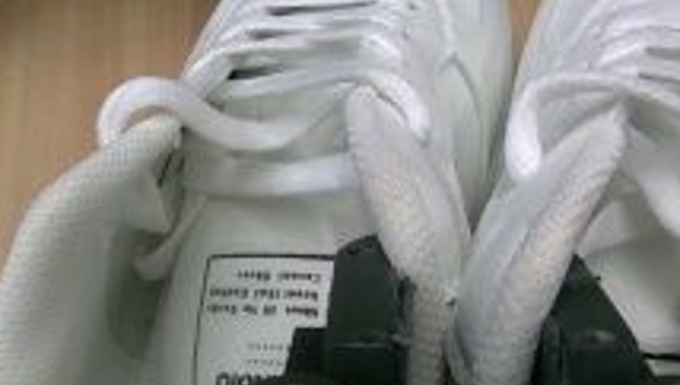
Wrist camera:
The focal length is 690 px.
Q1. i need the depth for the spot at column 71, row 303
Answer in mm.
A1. 113 mm from the camera.

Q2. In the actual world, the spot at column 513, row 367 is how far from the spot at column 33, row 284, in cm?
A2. About 6.9 cm apart.

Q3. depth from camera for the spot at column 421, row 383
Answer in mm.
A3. About 94 mm from the camera.

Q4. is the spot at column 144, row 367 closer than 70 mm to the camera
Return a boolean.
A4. false

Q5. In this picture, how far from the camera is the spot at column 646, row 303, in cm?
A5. Estimated at 13.3 cm.

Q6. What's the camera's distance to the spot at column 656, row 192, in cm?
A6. 12.7 cm or so.

